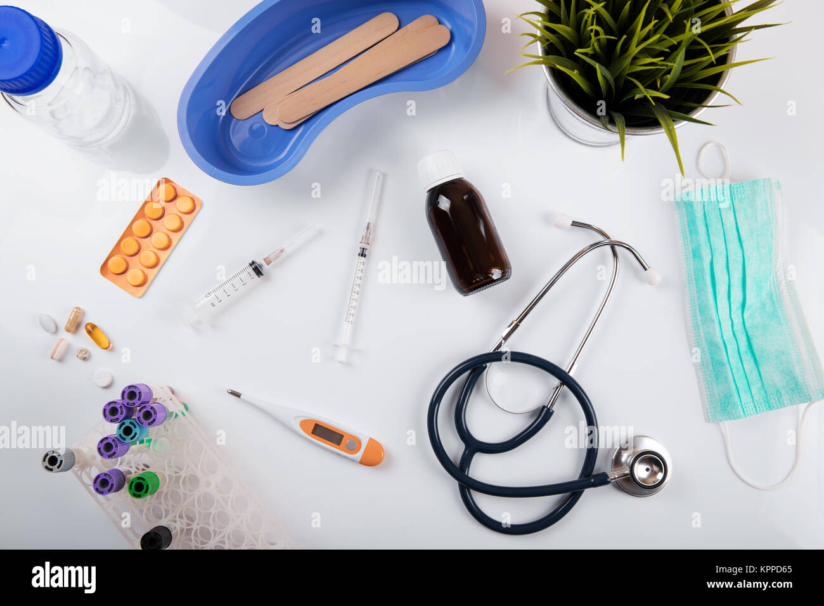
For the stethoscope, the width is 17.2 centimeters.
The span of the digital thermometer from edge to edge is 2.0 centimeters.
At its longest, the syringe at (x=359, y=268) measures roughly 14.5 centimeters.
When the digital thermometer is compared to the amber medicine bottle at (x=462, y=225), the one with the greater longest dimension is the digital thermometer.
